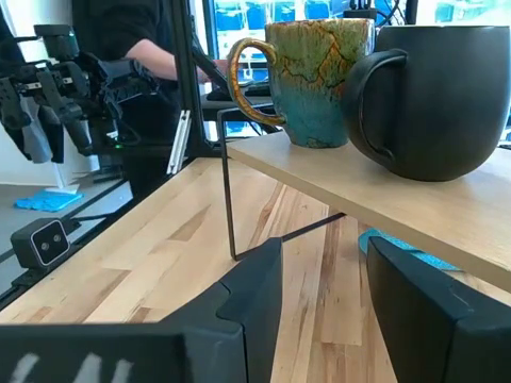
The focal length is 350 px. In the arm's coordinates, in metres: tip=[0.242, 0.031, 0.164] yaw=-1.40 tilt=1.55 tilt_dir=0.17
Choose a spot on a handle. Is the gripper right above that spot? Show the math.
Handle: at (266, 118)
Where the gripper would land: below the picture
Error right in the picture ≈ -0.040 m
Error up in the picture ≈ 0.233 m
Picture right, in the arm's axes = (cos(yaw), sin(yaw)) = (cos(-1.40), sin(-1.40)) = (0.170, -0.985)
Picture up, in the arm's axes = (-sin(yaw), cos(yaw)) = (0.985, 0.170)
Move = error right × picture right + error up × picture up = -0.040 × (0.170, -0.985) + 0.233 × (0.985, 0.170) = (0.223, 0.079) m
Target = tip + move = (0.242, 0.031) + (0.223, 0.079) = (0.465, 0.110) m
Distance to move = √(0.223² + 0.079²) = 0.237 m
Lined up (within 0.02 m)? 0.237 ≥ 0.02, so no
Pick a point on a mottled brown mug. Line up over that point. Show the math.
Mottled brown mug: at (312, 49)
Where the gripper would land: below the picture
Error right in the picture ≈ 0.002 m
Error up in the picture ≈ 0.210 m
Picture right, in the arm's axes = (cos(yaw), sin(yaw)) = (cos(-1.40), sin(-1.40)) = (0.170, -0.985)
Picture up, in the arm's axes = (-sin(yaw), cos(yaw)) = (0.985, 0.170)
Move = error right × picture right + error up × picture up = 0.002 × (0.170, -0.985) + 0.210 × (0.985, 0.170) = (0.207, 0.034) m
Target = tip + move = (0.242, 0.031) + (0.207, 0.034) = (0.449, 0.065) m
Distance to move = √(0.207² + 0.034²) = 0.210 m
Already lined up (within 0.02 m)? 0.210 ≥ 0.02, so no
